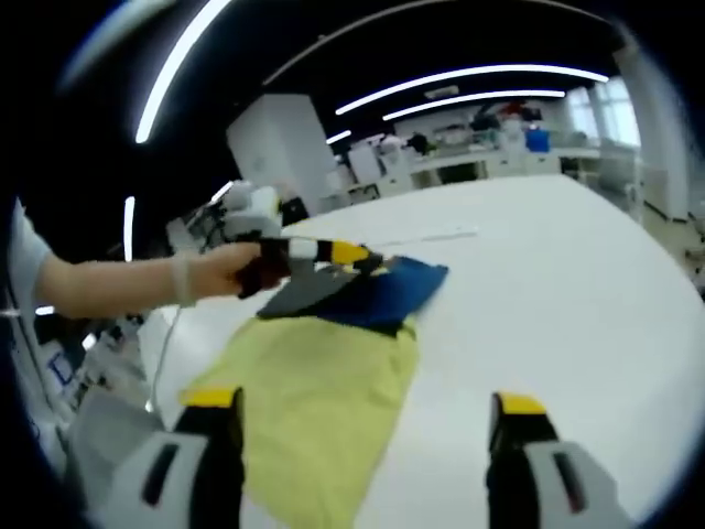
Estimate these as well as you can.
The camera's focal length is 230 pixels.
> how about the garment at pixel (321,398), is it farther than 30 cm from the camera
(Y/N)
N.
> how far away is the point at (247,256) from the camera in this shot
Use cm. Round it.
24 cm.
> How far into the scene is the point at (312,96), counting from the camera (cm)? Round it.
296 cm.
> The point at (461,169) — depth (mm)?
2796 mm.
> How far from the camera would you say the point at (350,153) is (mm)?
2325 mm.
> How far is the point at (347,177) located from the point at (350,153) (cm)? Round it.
38 cm.
